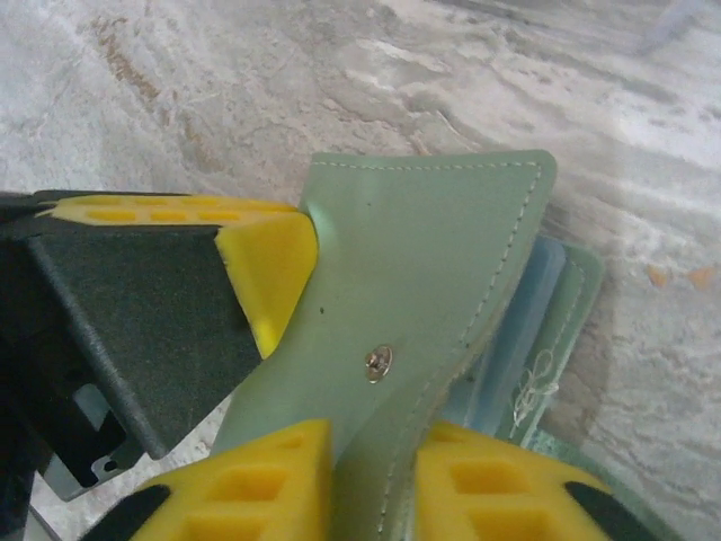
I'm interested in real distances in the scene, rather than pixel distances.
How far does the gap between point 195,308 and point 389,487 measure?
0.181ft

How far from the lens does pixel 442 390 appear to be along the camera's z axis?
80 millimetres

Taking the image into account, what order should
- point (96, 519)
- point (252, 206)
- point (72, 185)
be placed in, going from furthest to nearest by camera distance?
point (72, 185) → point (96, 519) → point (252, 206)

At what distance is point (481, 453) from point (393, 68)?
0.355 feet

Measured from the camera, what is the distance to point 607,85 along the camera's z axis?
0.103 metres

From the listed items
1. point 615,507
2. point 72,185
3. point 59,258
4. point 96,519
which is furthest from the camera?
point 72,185

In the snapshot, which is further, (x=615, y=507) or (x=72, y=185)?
(x=72, y=185)

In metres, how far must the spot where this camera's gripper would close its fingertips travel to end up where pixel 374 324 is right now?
0.025

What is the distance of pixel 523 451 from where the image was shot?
0.238 ft

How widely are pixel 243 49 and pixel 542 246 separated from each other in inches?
5.10

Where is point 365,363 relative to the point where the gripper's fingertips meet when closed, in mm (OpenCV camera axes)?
(0, -15, 6)

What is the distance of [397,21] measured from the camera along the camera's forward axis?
13.2 centimetres

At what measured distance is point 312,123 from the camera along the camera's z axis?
0.143 meters

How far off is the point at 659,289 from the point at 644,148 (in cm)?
3.2

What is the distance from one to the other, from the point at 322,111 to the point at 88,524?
0.607ft

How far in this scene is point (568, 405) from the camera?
0.100m

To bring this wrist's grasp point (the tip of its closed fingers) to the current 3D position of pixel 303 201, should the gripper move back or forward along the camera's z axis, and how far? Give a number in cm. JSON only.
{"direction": "forward", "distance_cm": 4.3}

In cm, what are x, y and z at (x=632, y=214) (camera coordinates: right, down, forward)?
(6.1, -1.3, 9.8)

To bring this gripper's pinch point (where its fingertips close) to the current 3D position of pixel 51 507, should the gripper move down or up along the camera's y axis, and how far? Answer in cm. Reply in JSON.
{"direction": "down", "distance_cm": 6.7}

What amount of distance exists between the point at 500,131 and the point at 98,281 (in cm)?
10.0

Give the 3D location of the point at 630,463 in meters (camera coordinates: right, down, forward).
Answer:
(0.058, 0.041, 0.093)

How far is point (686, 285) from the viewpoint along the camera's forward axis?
9.2cm

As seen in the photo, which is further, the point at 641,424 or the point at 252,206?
the point at 252,206

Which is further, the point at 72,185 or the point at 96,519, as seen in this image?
the point at 72,185

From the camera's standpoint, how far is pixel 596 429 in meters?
0.097

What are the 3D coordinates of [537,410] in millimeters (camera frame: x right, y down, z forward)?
(40, 32, 100)

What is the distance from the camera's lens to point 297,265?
0.389 feet
